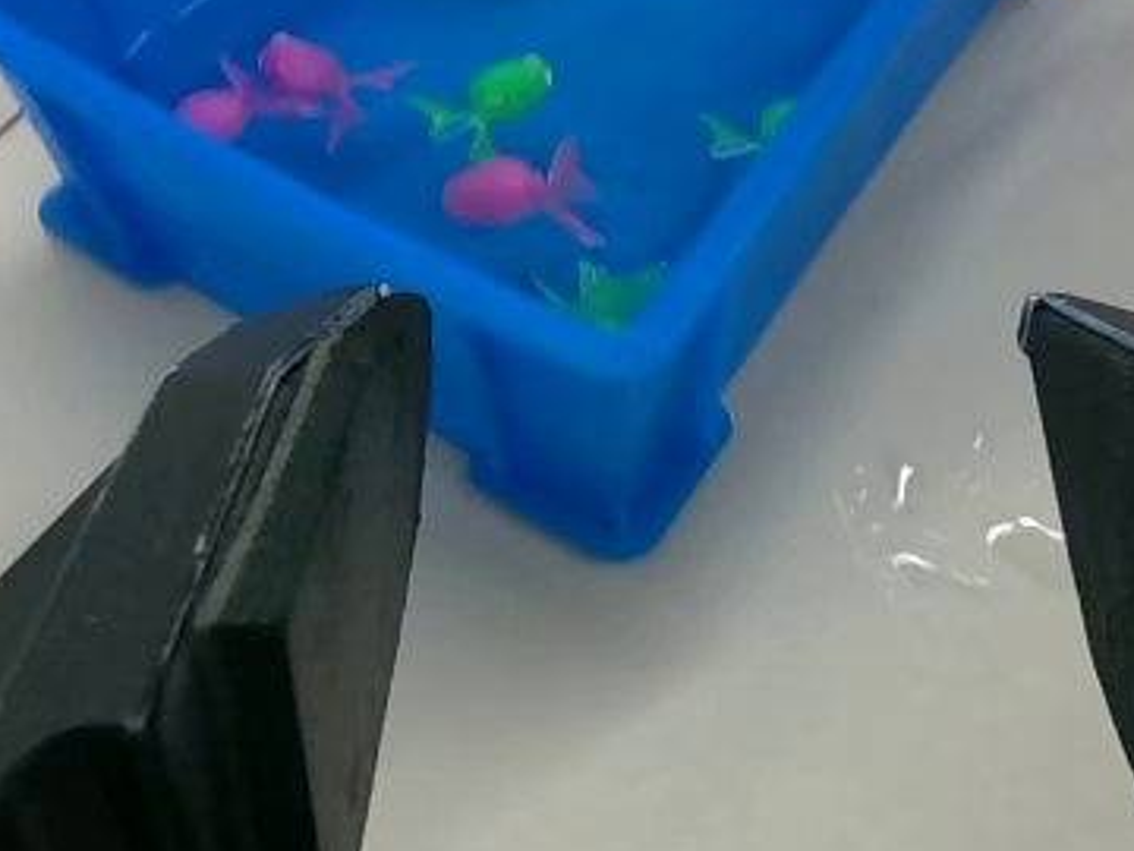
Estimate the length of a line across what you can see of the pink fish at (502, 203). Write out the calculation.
Actual size ≈ 3.8 cm
Edge pixels: (449, 210), (596, 191)
Size in pixels = √((596 - 449)² + (210 - 191)²) = 148 px
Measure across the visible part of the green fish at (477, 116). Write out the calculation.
Actual size ≈ 3.5 cm
Edge pixels: (433, 134), (553, 86)
Size in pixels = √((553 - 433)² + (134 - 86)²) = 129 px
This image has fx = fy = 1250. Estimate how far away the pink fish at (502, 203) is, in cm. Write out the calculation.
Distance = focal length × actual size / size in pixels = 1250 × 3.8 / 148 = 32.1 cm
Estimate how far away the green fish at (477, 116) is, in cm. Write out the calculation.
Distance = focal length × actual size / size in pixels = 1250 × 3.5 / 129 = 33.9 cm
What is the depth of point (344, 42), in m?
0.347
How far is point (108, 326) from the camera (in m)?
0.299
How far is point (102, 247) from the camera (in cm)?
29.7
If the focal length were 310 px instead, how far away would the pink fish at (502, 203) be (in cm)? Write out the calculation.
Distance = focal length × actual size / size in pixels = 310 × 3.8 / 148 = 8.0 cm
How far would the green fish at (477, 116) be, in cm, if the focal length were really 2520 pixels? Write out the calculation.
Distance = focal length × actual size / size in pixels = 2520 × 3.5 / 129 = 68.4 cm
